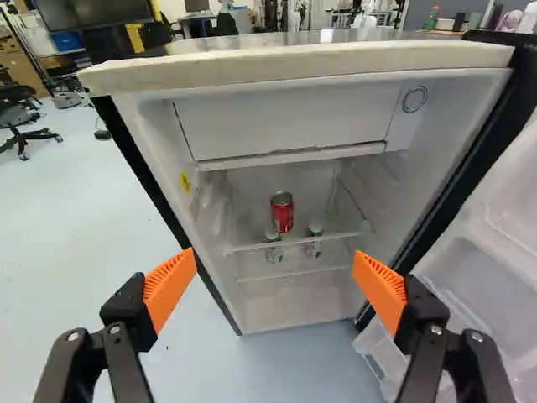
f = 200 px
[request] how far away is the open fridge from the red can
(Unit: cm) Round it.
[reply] 33
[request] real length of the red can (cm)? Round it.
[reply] 11
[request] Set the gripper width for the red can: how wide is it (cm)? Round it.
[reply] 6
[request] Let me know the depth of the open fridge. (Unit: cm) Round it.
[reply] 20
